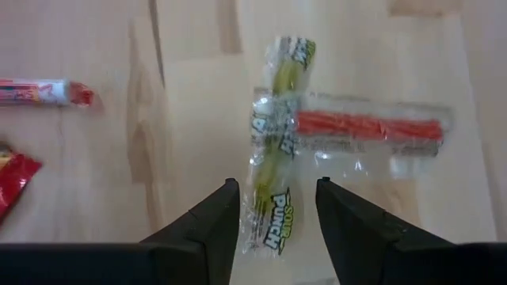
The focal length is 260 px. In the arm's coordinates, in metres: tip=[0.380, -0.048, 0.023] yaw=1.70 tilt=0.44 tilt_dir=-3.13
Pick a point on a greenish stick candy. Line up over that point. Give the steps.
Greenish stick candy: pixel (276, 150)
Going straight down, the gripper lands at: (272, 185)
Offset right in the image ≈ 0.002 m
Offset up in the image ≈ 0.019 m
Image right, in the arm's axes = (cos(yaw), sin(yaw)) = (cos(1.70), sin(1.70)) = (-0.129, 0.992)
Image up, in the arm's axes = (-sin(yaw), cos(yaw)) = (-0.992, -0.129)
Move = offset right · image right + offset up · image up = 0.002 · (-0.129, 0.992) + 0.019 · (-0.992, -0.129) = (-0.019, 0.000) m
New position = tip + move = (0.380, -0.048) + (-0.019, 0.000) = (0.361, -0.048) m
Distance to move = √((-0.019)² + 0.000²) = 0.019 m
Already lined up (within 0.02 m)? 0.019 < 0.02, so yes
